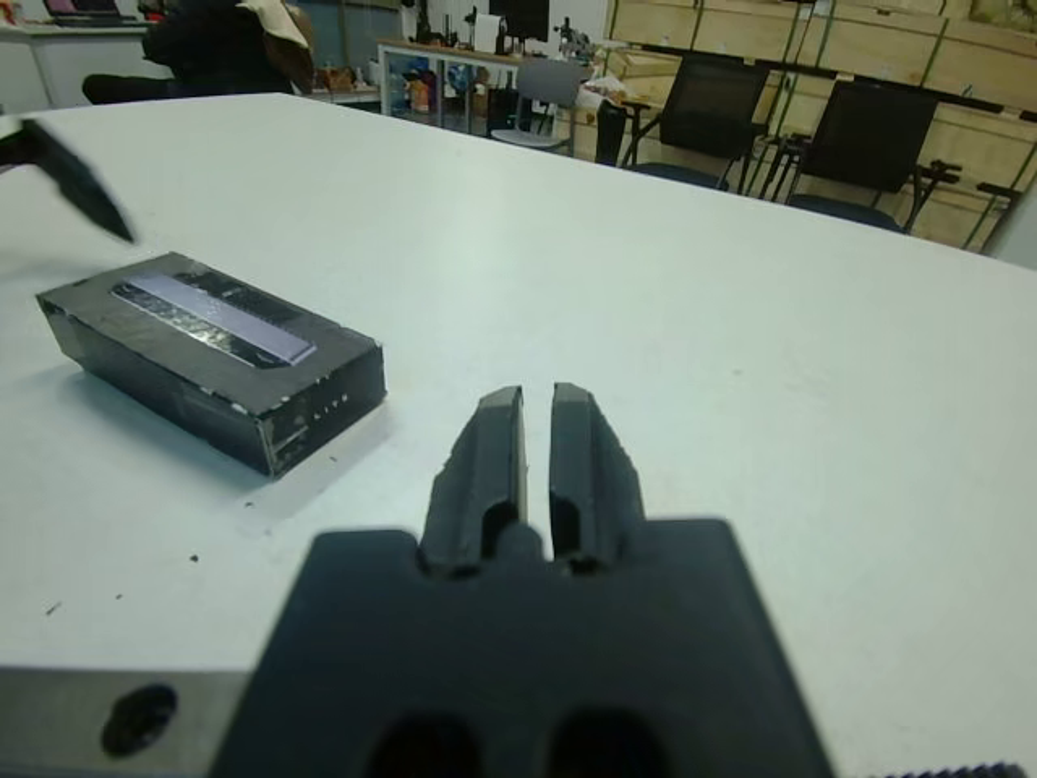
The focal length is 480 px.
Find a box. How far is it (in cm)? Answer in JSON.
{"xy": [213, 355], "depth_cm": 15.9}
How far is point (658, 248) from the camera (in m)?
0.375
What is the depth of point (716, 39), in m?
2.271
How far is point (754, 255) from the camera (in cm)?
38.6
